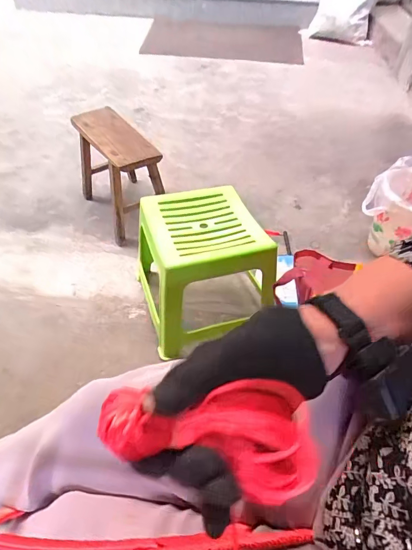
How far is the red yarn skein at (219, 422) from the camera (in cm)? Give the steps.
Endpoints: (102, 442), (314, 443)
Actual size ≈ 12.5 cm
Apparent size = √((314 - 102)² + (443 - 442)²) = 212 px
Focal length ≈ 360 px
Distance from the camera = focal length × actual size / apparent size = 360 × 12.5 / 212 = 21.2 cm
